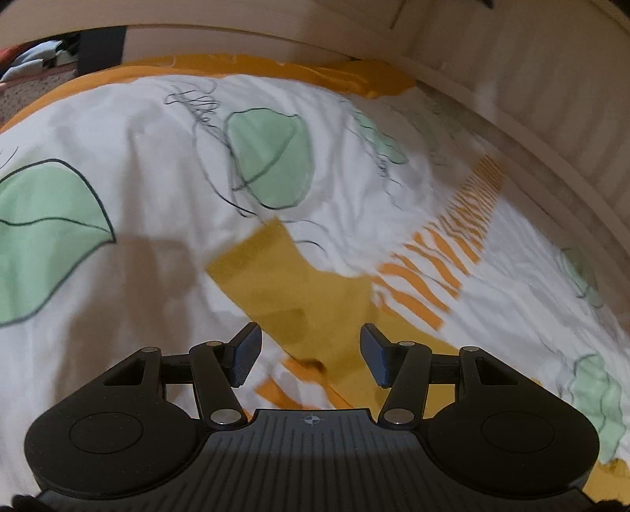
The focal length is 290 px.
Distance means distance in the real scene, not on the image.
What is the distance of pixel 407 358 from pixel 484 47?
3.936 feet

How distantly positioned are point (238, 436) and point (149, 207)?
15.4 centimetres

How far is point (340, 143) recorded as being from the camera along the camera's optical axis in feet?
1.182

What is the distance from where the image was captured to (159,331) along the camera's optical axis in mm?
147

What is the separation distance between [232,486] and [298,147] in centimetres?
31.0

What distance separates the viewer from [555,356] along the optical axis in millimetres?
311

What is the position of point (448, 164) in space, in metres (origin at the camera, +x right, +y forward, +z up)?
(0.333, 0.628, 0.241)

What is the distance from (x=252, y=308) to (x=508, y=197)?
0.799 m

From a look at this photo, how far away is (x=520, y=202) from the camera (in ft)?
2.304

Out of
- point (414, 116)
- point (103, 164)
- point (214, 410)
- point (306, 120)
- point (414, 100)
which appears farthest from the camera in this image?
point (414, 100)

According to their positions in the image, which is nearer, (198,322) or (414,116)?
(198,322)

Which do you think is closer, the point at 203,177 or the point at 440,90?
the point at 203,177

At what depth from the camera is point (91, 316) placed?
0.110 meters

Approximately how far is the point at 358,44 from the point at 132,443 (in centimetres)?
93.9

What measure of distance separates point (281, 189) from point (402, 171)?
0.259m

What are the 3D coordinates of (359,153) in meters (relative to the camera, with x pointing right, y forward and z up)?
(0.066, 0.379, 0.151)

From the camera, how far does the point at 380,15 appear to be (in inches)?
25.76

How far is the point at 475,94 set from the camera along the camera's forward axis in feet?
2.656

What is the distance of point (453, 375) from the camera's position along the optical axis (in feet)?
0.281

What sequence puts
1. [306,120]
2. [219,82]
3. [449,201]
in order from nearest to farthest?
[219,82] < [306,120] < [449,201]

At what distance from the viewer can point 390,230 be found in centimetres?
36.2

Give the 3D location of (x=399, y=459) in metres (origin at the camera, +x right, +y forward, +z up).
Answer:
(0.018, 0.047, -0.039)

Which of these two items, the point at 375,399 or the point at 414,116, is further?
the point at 414,116
